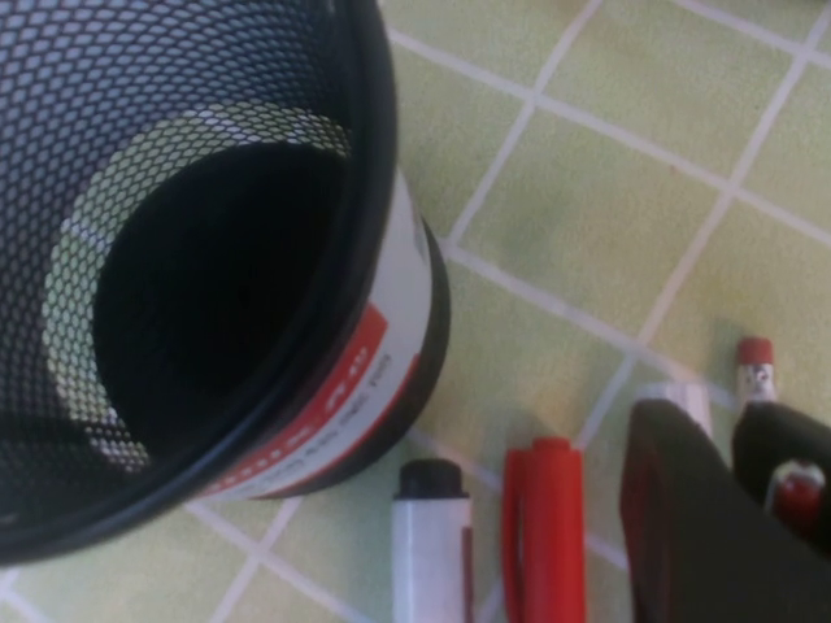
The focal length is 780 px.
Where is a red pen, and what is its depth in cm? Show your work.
Location: (543, 576)
Endpoints: (503, 530), (583, 530)
Span in pixels = 583 - 503 = 80 px
Real span ~ 1.7 cm
Distance from the camera = focal length * real span / span in pixels = 780 * 1.7 / 80 = 16.6 cm
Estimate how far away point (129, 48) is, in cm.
14.8
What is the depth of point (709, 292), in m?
0.176
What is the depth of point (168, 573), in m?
0.179
